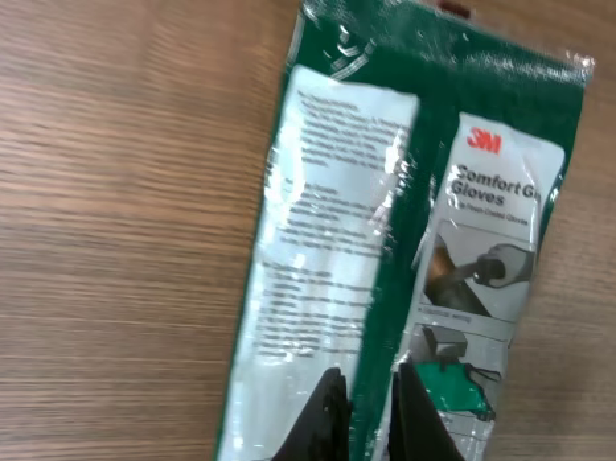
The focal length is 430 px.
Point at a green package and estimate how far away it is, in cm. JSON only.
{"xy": [427, 114], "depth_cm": 17.9}
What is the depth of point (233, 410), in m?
0.175
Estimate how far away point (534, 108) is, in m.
0.193
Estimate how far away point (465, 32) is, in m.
0.182
